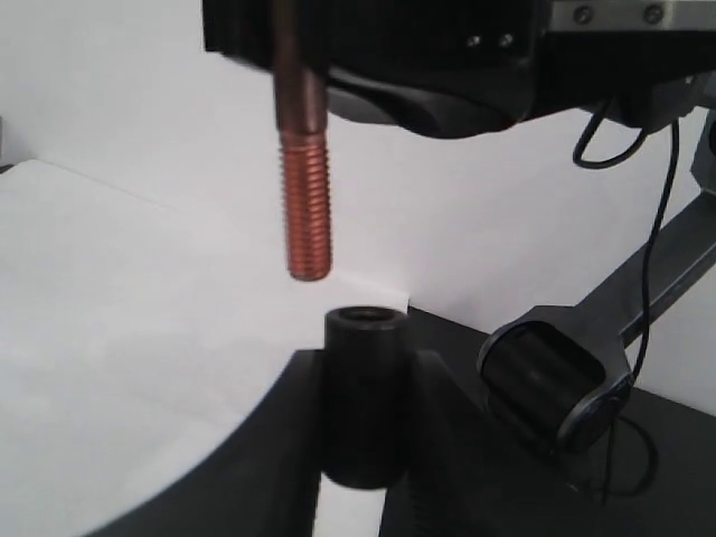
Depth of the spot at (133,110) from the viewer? 0.721 metres from the camera.
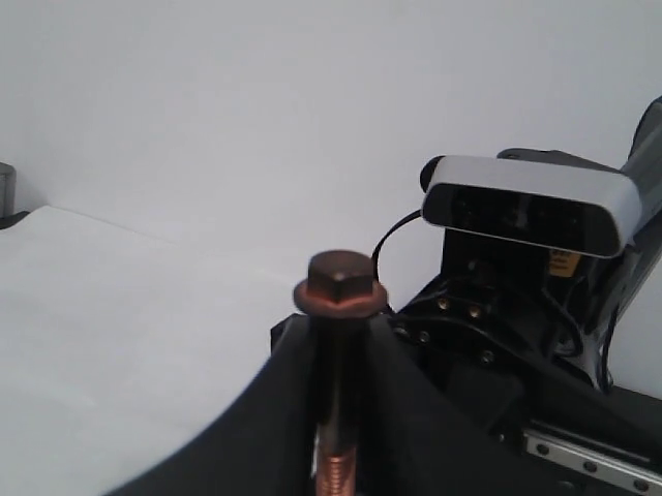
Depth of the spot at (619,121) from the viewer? 0.633 metres from the camera.
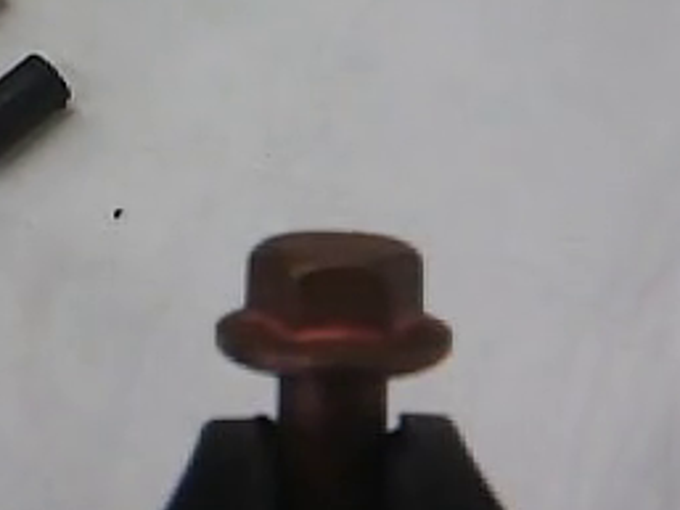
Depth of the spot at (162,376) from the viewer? 0.367 metres from the camera.
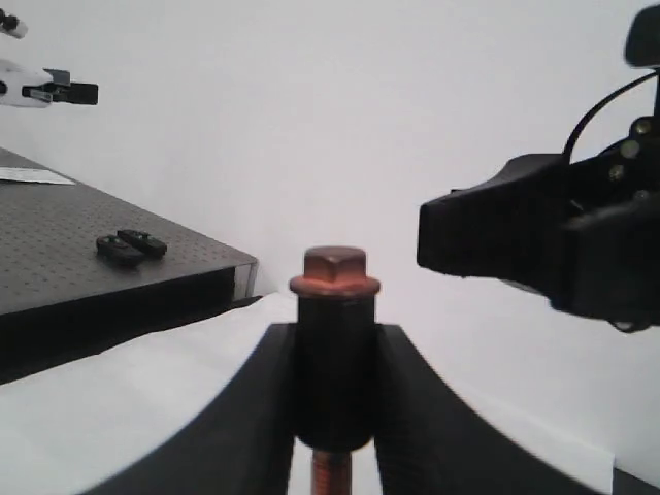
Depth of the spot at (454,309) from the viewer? 0.739 metres from the camera.
